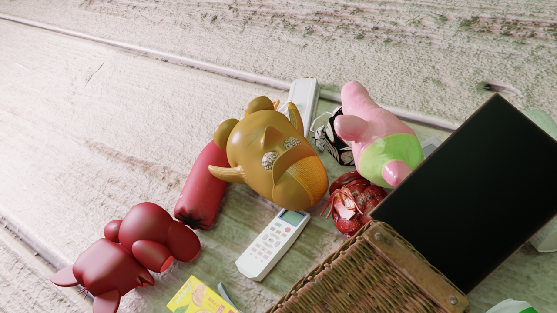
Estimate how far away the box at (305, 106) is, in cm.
83.5
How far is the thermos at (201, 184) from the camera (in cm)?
76.7
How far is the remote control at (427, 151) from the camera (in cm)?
68.4
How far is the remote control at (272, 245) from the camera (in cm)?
65.6
